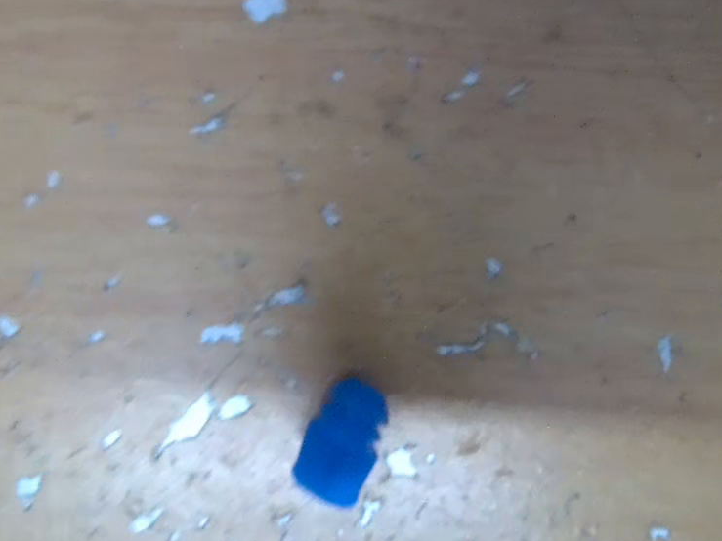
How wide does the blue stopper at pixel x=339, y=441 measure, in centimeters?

about 1.5 cm

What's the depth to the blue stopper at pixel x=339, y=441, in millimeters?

about 128 mm

